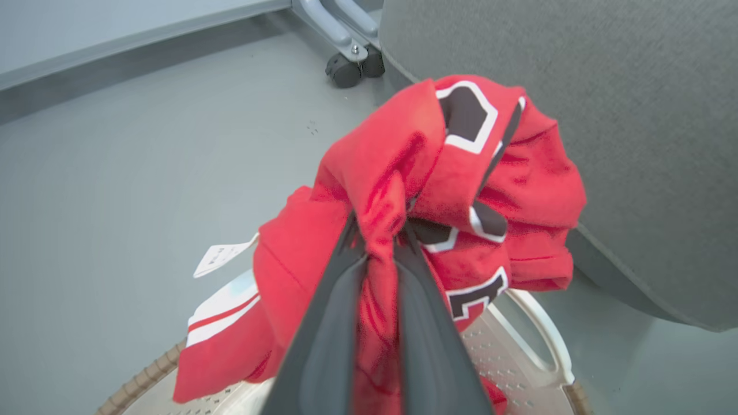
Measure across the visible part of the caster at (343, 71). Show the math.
Physical size ≈ 6.3 cm
Opposite edges: (330, 58), (356, 84)
Size in the image = √((356 − 330)² + (84 − 58)²) = 37 px
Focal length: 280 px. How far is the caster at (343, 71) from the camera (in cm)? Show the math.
Depth = focal length × physical size ÷ size in the image = 280 × 6.3 ÷ 37 = 47.7 cm
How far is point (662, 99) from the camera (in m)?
0.205
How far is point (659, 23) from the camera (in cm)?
19.1
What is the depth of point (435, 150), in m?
0.081
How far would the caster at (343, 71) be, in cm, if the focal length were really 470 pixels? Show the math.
Depth = focal length × physical size ÷ size in the image = 470 × 6.3 ÷ 37 = 80.0 cm
